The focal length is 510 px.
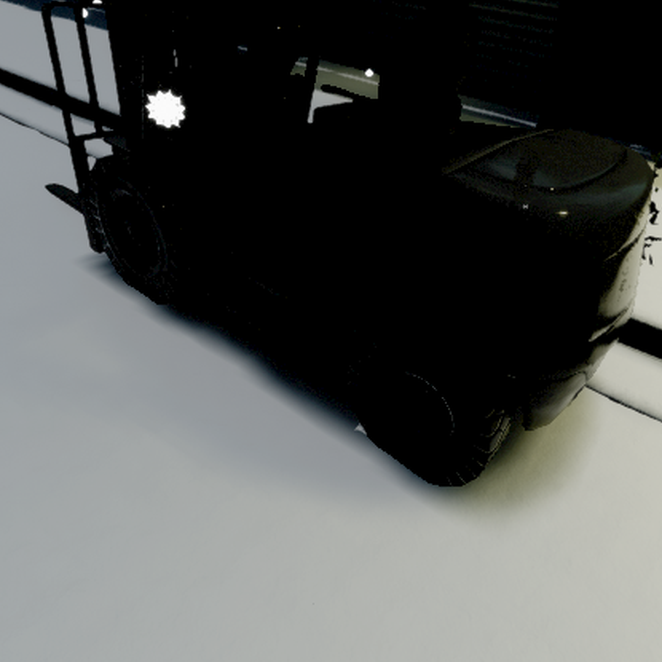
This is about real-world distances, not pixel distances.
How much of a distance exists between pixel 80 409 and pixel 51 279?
3.41ft

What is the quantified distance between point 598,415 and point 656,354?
58 cm

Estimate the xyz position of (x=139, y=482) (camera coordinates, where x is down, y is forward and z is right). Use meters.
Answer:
(0.51, 1.93, -0.64)

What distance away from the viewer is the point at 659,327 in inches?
94.0

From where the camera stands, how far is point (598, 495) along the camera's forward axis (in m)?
1.91

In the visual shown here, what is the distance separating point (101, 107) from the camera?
4670 millimetres

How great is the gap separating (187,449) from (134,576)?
18.4 inches

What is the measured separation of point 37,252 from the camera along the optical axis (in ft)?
10.2

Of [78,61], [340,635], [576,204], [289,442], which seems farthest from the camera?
[78,61]

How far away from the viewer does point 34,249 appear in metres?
3.13

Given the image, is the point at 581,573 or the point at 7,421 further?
the point at 7,421

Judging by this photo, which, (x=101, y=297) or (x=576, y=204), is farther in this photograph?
(x=101, y=297)

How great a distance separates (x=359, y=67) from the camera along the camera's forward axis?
746 centimetres

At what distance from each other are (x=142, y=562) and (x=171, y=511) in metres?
0.18

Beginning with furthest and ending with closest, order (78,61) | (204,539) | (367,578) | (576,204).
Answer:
(78,61), (204,539), (367,578), (576,204)

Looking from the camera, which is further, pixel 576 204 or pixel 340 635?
pixel 340 635

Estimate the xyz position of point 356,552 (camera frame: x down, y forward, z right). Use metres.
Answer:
(0.70, 1.72, 0.10)

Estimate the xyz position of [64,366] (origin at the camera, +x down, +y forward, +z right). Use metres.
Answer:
(0.13, 2.36, -1.10)

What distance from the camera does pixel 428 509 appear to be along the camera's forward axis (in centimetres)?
185

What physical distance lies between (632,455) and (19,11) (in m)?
10.8

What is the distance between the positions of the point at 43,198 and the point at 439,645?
142 inches

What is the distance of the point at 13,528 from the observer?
5.85ft

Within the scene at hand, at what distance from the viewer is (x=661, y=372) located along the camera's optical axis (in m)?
2.38
